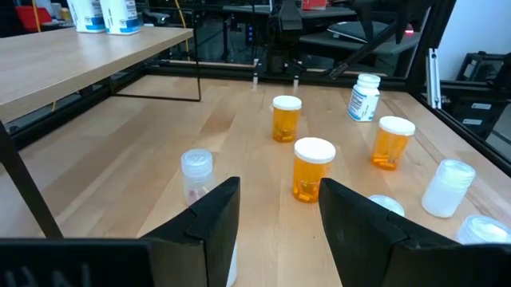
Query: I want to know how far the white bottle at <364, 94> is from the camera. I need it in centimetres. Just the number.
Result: 48.7
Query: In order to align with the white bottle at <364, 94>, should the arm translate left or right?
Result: right
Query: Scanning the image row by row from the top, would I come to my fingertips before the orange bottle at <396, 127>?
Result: no
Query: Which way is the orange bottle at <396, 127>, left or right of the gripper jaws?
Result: right
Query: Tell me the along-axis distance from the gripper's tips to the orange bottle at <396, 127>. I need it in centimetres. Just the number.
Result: 23.6
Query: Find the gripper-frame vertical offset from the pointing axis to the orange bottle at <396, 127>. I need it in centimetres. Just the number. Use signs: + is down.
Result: 3.9
